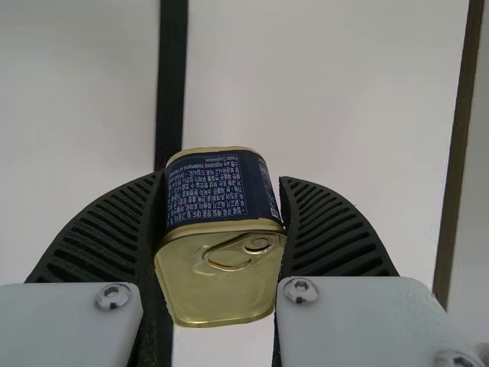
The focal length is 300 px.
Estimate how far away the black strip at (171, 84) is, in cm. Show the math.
Real span ≈ 2.3 cm
Opposite edges: (158, 84), (184, 85)
Span in pixels = √((184 - 158)² + (85 - 84)²) = 26 px
Distance from the camera = focal length × real span / span in pixels = 300 × 2.3 / 26 = 26.5 cm
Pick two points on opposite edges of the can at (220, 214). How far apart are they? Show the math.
Real span ≈ 7.5 cm
Opposite edges: (220, 147), (220, 325)
Span in pixels = 325 - 147 = 178 px
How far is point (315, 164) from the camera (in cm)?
30.3
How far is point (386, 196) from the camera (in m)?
0.323
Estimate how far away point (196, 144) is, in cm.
27.6
